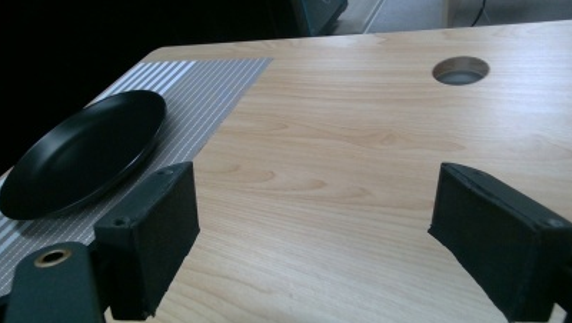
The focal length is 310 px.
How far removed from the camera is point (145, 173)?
34.4 centimetres

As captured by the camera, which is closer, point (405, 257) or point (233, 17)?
point (405, 257)

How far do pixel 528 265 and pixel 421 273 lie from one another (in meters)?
0.14

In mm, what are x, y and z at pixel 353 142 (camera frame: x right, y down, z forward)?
(61, -17, 281)

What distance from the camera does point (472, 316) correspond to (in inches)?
6.54

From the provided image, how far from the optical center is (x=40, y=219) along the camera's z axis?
0.31m

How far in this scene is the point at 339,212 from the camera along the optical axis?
0.24 meters

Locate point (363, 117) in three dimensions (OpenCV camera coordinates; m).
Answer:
(0.075, -0.042, 0.298)

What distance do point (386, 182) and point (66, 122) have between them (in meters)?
0.44

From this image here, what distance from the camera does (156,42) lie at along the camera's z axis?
117.4 centimetres

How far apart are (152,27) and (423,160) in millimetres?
1199

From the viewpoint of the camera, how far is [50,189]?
1.221 ft

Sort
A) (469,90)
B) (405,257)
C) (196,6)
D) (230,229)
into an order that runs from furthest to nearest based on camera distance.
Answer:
(196,6)
(469,90)
(230,229)
(405,257)

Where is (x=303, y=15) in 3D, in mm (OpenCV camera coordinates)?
(84, -688, 1449)

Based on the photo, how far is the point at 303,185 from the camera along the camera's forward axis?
264 millimetres

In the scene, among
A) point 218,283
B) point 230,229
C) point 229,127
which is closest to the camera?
point 218,283

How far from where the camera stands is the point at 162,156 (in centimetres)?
35.5

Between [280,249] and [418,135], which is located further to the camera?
[418,135]

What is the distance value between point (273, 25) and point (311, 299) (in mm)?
1402

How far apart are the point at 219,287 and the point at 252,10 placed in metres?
1.37

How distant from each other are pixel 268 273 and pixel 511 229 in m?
0.18

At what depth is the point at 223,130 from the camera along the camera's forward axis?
0.35 metres

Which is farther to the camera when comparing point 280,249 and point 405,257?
point 280,249
